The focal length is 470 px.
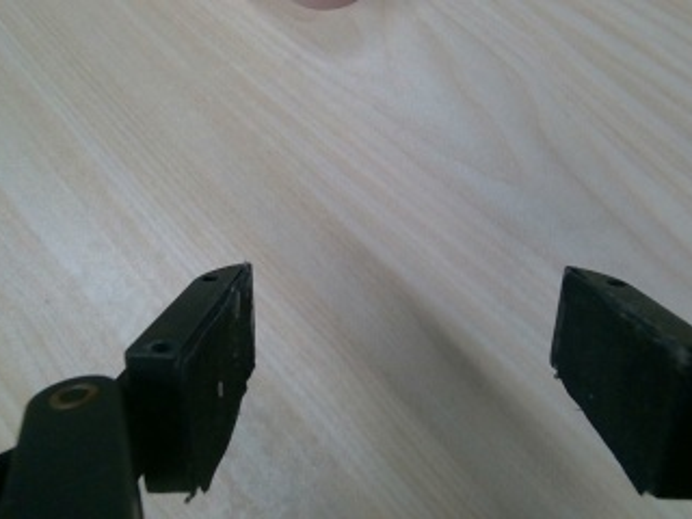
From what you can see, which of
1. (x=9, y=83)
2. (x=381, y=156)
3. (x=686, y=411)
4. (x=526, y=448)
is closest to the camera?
(x=686, y=411)

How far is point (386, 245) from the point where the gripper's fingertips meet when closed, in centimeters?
4.3

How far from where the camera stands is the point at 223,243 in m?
0.16

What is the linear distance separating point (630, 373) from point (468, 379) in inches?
2.85

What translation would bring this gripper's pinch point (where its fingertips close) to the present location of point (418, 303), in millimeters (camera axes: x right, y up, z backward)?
(11, -8, -37)

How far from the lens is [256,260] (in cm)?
15.8

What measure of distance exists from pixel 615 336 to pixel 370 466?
90 mm

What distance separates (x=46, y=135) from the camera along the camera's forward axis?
17.5 centimetres

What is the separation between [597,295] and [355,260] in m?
0.08

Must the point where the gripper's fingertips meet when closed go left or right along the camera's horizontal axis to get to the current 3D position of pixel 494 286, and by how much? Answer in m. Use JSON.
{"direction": "right", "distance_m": 0.035}

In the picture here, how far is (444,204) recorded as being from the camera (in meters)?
0.15

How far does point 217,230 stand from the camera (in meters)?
0.16

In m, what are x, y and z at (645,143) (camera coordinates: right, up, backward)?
(0.097, 0.038, -0.149)

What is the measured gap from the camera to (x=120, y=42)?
0.18 metres

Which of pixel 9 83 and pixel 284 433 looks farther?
pixel 9 83

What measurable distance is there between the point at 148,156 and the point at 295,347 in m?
0.09

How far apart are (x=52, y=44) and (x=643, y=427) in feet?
0.73

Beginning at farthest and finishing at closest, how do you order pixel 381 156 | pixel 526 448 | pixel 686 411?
1. pixel 381 156
2. pixel 526 448
3. pixel 686 411

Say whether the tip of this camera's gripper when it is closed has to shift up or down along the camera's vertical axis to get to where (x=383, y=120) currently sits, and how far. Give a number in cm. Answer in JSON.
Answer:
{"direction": "up", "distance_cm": 5.4}

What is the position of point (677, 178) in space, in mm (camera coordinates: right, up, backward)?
(106, 26, -146)

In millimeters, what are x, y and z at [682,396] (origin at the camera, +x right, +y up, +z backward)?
(47, -19, -63)

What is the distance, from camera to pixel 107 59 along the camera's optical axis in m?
0.18

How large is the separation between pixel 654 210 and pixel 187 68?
0.549ft

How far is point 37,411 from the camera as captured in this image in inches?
2.41

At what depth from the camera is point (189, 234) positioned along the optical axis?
162 millimetres

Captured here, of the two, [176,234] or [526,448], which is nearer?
[526,448]

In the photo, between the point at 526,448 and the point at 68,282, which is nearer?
the point at 526,448
